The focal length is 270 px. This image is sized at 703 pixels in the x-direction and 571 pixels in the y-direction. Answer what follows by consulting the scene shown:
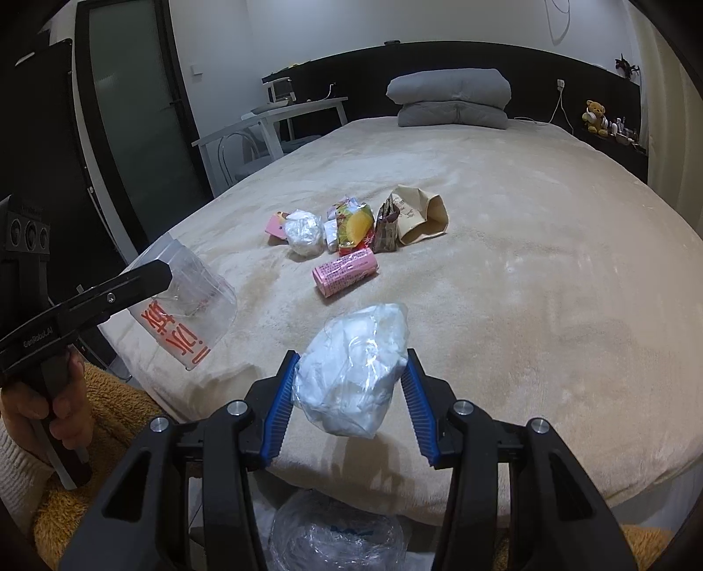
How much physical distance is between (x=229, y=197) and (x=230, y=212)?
15.2cm

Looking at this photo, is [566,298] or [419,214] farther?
[419,214]

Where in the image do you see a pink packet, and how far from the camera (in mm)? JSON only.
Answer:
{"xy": [345, 270], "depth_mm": 268}

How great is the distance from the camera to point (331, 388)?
0.305 ft

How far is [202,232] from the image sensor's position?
512 millimetres

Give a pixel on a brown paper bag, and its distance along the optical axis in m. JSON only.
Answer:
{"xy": [420, 213], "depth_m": 0.335}

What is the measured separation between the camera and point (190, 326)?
14.6cm

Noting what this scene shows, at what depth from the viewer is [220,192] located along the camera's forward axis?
4.762 feet

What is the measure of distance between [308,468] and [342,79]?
2.172 meters

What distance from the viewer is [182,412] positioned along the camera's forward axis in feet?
0.854

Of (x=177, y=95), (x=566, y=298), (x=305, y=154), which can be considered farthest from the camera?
(x=177, y=95)

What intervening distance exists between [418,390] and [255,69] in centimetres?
249.5

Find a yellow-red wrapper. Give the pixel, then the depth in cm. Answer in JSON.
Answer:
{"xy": [355, 226], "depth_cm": 32.6}

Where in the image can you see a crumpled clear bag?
(336,534)

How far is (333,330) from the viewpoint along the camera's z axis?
109 millimetres

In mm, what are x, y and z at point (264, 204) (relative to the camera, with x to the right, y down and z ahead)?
(-183, -188, 549)

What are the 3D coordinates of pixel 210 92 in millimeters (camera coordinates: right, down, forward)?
(-930, -1346, 1276)

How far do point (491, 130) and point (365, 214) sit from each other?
44.81 inches

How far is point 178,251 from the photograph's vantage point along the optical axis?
0.473ft

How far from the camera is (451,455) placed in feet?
0.194

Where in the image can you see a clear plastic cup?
(189, 305)

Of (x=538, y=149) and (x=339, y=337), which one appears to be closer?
(x=339, y=337)

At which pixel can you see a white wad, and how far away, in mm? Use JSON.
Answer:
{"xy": [303, 231], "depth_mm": 335}
